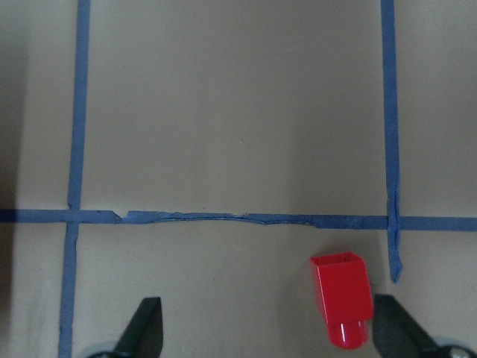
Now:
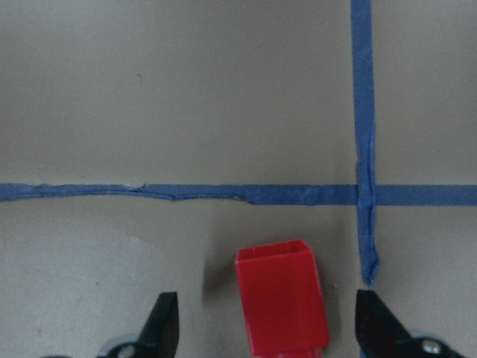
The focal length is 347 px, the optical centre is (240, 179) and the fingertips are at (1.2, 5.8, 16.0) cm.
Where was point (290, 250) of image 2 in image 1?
[345, 259]
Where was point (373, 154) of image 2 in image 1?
[398, 196]
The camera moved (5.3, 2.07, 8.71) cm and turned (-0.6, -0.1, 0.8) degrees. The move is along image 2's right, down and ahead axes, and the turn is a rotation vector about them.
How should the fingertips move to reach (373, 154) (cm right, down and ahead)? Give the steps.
In image 1: (398, 196)
Lens distortion: small
Corrected for the turn = (398, 196) rotated by (0.6, 0.1, -0.8) degrees = (399, 190)
Parallax in y = 190 - 154 = 36 px
Pixels from centre = 190 - 179 = 11 px
Depth = (focal length × move down - pixels from centre × move ahead) / parallax = (347 × 2.07 - 11 × 8.71) / 36 = (718.29 - 95.81) / 36 = 622.48 / 36 = 17.3 cm
Right of the camera = (x - centre x) × depth / focal length = (373 - 240) × 17.3 / 347 = 6.6 cm
Down from the camera = (y - centre y) × depth / focal length = (154 - 179) × 17.3 / 347 = -1.2 cm
Offset = (right, down, depth) - fingertips = (6.6, -1.2, 17.3) - (1.2, 5.8, 16.0) = (5.4, -7.0, 1.3) cm
Would the fingertips close on that exact spot? no
